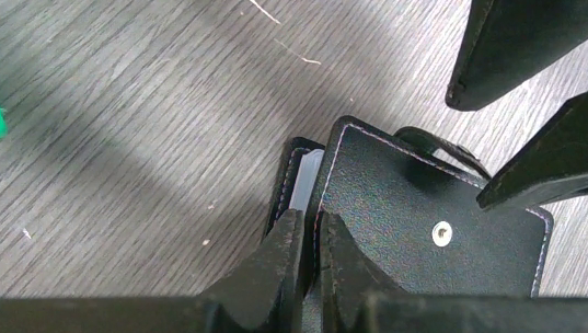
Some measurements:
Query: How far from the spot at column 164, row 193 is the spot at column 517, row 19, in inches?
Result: Roughly 4.5 inches.
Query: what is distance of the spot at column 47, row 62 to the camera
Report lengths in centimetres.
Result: It's roughly 14.1 centimetres from the lens.
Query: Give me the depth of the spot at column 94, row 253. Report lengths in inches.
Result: Roughly 5.6 inches from the viewpoint.
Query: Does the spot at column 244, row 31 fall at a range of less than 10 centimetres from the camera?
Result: no
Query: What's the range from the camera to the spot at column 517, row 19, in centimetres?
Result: It's 12.3 centimetres away.
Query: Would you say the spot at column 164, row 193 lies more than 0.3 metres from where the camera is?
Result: no
